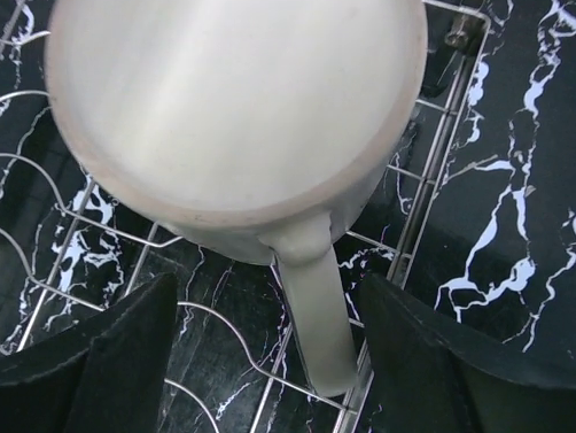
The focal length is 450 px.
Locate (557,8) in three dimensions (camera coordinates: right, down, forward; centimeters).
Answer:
(16.8, -13.0, 28.6)

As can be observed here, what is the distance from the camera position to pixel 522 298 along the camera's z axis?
25.6cm

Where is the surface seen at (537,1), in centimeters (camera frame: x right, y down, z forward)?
(15.7, -13.5, 28.8)

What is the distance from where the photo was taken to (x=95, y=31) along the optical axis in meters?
0.117

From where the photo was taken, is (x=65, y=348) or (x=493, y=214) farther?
(x=493, y=214)

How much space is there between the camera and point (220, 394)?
0.253 m

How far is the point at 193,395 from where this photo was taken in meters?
0.253

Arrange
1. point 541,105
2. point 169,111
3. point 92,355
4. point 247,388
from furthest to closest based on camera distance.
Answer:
point 541,105 > point 247,388 > point 169,111 > point 92,355

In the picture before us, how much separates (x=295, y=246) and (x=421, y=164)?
18.2cm

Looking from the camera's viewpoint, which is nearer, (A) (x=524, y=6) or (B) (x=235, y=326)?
(B) (x=235, y=326)

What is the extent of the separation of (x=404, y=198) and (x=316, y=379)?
6.17 inches

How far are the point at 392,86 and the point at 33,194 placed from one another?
10.01 inches

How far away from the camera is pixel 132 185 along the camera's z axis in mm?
111

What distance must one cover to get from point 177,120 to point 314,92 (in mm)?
34

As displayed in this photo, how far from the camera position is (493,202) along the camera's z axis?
0.873 ft

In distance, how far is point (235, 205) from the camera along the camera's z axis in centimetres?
10.7

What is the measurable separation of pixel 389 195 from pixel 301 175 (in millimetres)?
173

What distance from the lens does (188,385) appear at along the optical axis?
25.5 cm

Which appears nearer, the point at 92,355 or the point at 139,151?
the point at 92,355

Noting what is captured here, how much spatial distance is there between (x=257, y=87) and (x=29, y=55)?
26.3 centimetres

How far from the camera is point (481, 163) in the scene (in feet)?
0.888

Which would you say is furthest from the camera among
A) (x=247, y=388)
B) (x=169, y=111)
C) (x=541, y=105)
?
(x=541, y=105)

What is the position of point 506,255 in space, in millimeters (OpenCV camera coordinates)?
(125, 22, 260)
